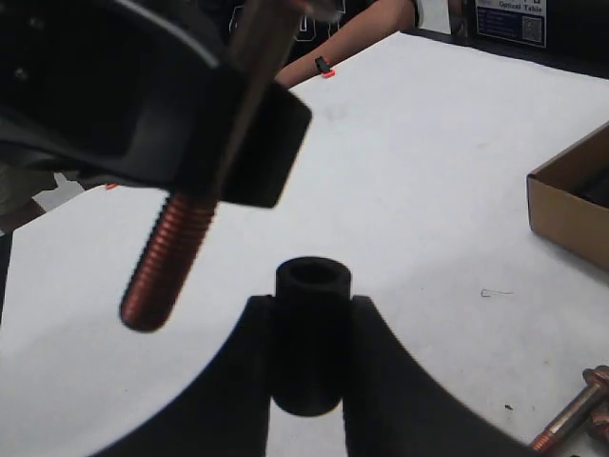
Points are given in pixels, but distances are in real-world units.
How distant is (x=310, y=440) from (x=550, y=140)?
0.32m

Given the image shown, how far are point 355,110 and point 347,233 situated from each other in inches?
8.60

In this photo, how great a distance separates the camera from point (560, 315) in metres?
0.28

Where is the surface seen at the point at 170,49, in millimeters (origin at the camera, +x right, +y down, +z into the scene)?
(-24, -28, 81)

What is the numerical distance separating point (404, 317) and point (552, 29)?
48.2cm

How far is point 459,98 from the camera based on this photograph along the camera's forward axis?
19.96 inches

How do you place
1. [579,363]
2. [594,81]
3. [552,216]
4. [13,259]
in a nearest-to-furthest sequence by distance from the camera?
1. [579,363]
2. [552,216]
3. [594,81]
4. [13,259]

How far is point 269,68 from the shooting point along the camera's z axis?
0.278 ft

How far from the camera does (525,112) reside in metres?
0.45

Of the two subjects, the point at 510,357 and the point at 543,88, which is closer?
the point at 510,357

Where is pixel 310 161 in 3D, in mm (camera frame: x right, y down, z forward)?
(5, -51, 504)

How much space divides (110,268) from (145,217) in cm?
7.7

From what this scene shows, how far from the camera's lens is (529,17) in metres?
0.61

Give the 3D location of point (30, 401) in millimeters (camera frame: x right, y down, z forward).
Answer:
(-210, 147, 358)

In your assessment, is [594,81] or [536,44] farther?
[536,44]

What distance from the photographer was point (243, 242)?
430mm

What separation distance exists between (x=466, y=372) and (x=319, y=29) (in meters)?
0.72

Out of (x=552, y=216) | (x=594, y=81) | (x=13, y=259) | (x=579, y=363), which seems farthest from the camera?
(x=13, y=259)

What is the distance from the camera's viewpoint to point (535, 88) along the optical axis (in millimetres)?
476

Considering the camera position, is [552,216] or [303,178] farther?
[303,178]

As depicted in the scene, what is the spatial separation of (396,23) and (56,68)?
741 mm

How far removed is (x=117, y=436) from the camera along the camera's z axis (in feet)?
1.01

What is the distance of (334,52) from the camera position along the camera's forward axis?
30.90 inches
